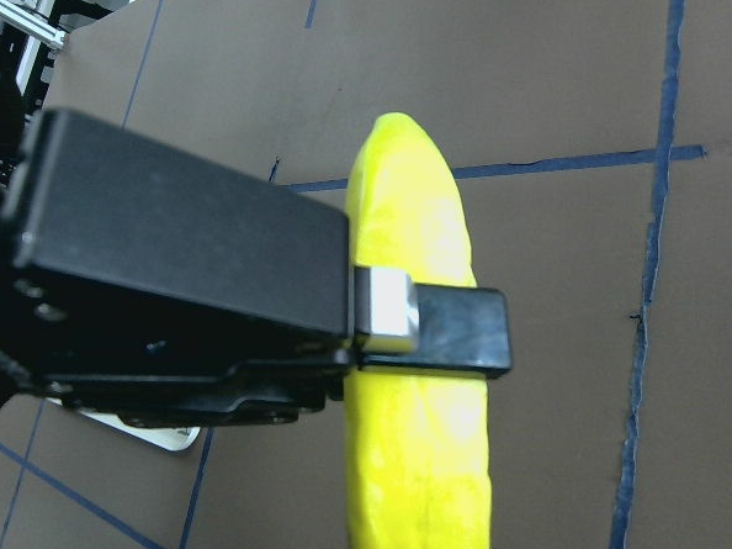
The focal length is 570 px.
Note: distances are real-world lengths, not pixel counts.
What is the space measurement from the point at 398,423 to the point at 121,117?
0.949 metres

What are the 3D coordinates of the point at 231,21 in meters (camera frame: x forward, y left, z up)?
(0.793, 0.188, 0.352)

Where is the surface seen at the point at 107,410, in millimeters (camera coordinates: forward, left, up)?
(142, 65, -34)

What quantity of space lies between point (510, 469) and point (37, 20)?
127.0 cm

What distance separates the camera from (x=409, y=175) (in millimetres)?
139

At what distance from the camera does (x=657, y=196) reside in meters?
0.380

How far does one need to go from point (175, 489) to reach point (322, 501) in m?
0.206

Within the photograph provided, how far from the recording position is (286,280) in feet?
0.339

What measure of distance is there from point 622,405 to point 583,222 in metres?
0.128

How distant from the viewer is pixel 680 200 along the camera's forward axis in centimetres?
37.0

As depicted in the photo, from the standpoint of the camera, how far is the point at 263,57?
0.717 meters

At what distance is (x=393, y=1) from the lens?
59.3 cm

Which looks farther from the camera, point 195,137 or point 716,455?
point 195,137

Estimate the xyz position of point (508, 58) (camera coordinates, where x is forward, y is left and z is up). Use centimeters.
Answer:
(48.4, -12.0, 18.2)

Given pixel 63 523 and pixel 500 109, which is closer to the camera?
pixel 500 109

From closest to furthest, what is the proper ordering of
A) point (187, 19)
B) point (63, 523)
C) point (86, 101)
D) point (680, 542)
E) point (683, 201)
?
point (680, 542)
point (683, 201)
point (63, 523)
point (187, 19)
point (86, 101)

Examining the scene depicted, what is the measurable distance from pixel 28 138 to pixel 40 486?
84.5cm

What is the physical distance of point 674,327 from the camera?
1.155 feet

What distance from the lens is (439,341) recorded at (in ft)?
0.408

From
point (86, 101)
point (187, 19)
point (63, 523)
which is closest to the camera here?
point (63, 523)

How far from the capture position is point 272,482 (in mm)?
516

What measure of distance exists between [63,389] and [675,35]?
440 mm

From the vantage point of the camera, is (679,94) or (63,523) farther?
(63,523)
